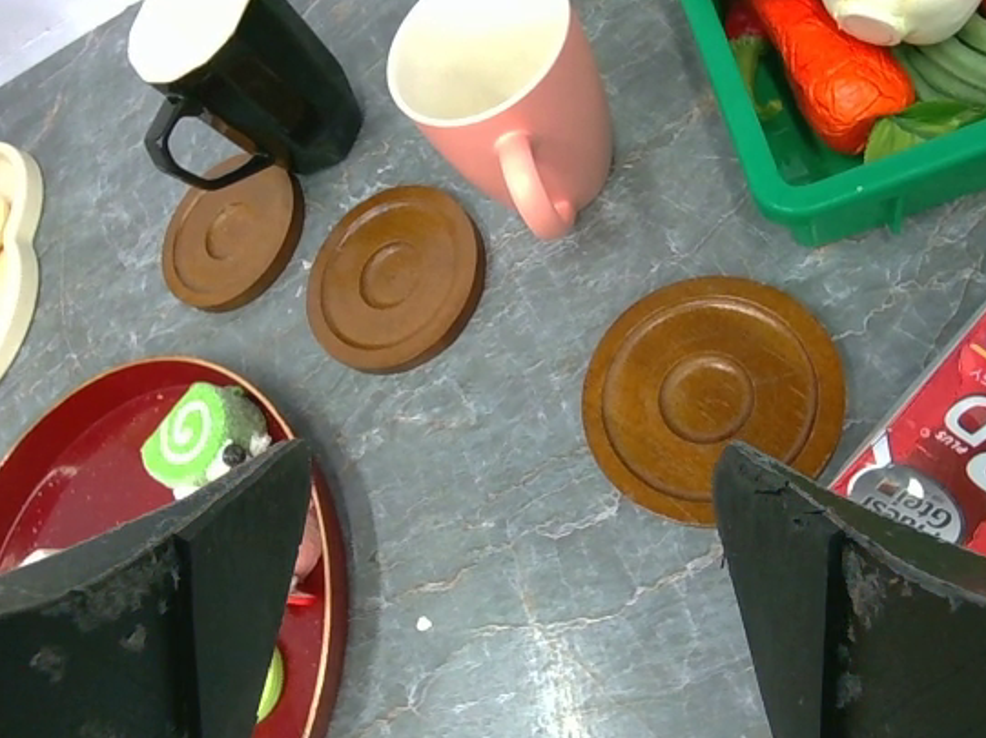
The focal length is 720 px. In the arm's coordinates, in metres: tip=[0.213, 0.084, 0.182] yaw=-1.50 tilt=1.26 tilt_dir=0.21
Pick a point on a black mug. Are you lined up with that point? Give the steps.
Black mug: at (236, 62)
Where the gripper would land if lowered straight down: (680, 545)
Error right in the image: about -0.179 m
Error up in the image: about 0.236 m
Image right, in the arm's axes = (cos(yaw), sin(yaw)) = (cos(-1.50), sin(-1.50)) = (0.071, -0.997)
Image up, in the arm's axes = (-sin(yaw), cos(yaw)) = (0.997, 0.071)
Move = error right * image right + error up * image up = -0.179 * (0.071, -0.997) + 0.236 * (0.997, 0.071) = (0.223, 0.195) m
Goal = tip + move = (0.213, 0.084) + (0.223, 0.195) = (0.436, 0.279) m
Distance to move = sqrt(0.223^2 + 0.195^2) = 0.296 m
Lined up (within 0.02 m)? 0.296 >= 0.02, so no
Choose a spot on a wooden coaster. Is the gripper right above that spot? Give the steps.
Wooden coaster: at (717, 359)
Where the gripper would land if lowered straight down: (680, 545)
Error right in the image: about 0.024 m
Error up in the image: about 0.076 m
Image right, in the arm's axes = (cos(yaw), sin(yaw)) = (cos(-1.50), sin(-1.50)) = (0.071, -0.997)
Image up, in the arm's axes = (-sin(yaw), cos(yaw)) = (0.997, 0.071)
Move = error right * image right + error up * image up = 0.024 * (0.071, -0.997) + 0.076 * (0.997, 0.071) = (0.077, -0.019) m
Goal = tip + move = (0.213, 0.084) + (0.077, -0.019) = (0.290, 0.065) m
Distance to move = sqrt(0.077^2 + (-0.019)^2) = 0.079 m
Lined up (within 0.02 m)? 0.079 >= 0.02, so no
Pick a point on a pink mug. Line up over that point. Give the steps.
Pink mug: at (494, 77)
Where the gripper would land if lowered straight down: (680, 545)
Error right in the image: about -0.054 m
Error up in the image: about 0.211 m
Image right, in the arm's axes = (cos(yaw), sin(yaw)) = (cos(-1.50), sin(-1.50)) = (0.071, -0.997)
Image up, in the arm's axes = (-sin(yaw), cos(yaw)) = (0.997, 0.071)
Move = error right * image right + error up * image up = -0.054 * (0.071, -0.997) + 0.211 * (0.997, 0.071) = (0.207, 0.069) m
Goal = tip + move = (0.213, 0.084) + (0.207, 0.069) = (0.420, 0.153) m
Distance to move = sqrt(0.207^2 + 0.069^2) = 0.218 m
Lined up already (within 0.02 m)? 0.218 >= 0.02, so no
